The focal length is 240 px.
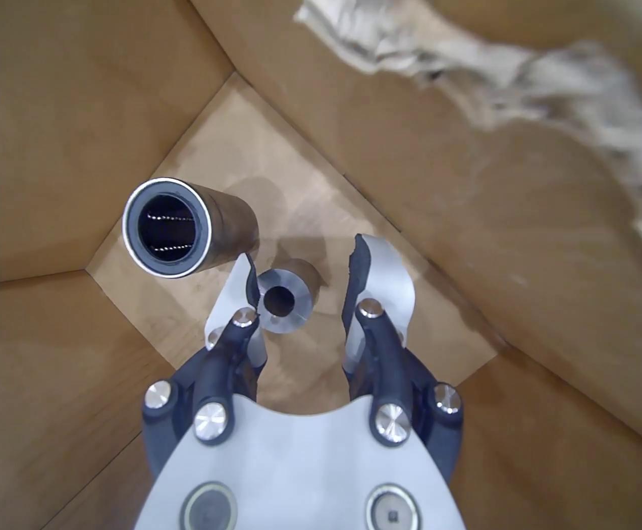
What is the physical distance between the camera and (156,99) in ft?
0.453

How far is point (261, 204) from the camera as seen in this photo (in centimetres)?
17.9

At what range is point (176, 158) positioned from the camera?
18.0cm

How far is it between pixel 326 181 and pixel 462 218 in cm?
11.5

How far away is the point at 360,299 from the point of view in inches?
3.24

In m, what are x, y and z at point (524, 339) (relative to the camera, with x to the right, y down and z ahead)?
(0.111, 0.041, 0.130)

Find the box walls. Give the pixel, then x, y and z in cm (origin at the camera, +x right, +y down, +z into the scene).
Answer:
[502,226], at (4.6, -1.0, 6.1)

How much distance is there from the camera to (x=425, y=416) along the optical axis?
68mm

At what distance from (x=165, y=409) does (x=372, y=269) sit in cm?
7.5

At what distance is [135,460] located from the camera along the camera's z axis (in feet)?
0.447

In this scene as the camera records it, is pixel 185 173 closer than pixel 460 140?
No

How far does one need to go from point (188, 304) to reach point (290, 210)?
0.380ft

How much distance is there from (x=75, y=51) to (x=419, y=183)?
15.8 centimetres

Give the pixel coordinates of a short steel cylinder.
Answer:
(283,301)

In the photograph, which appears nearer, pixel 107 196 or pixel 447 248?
pixel 447 248

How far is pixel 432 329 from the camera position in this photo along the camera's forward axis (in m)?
0.179

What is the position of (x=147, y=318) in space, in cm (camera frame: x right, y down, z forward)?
(-15.2, 4.7, 20.0)

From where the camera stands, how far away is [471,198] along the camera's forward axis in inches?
2.45

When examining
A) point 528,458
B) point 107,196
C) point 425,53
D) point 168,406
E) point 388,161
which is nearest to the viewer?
point 425,53

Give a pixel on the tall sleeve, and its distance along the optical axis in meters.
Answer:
(184, 228), 0.145 meters
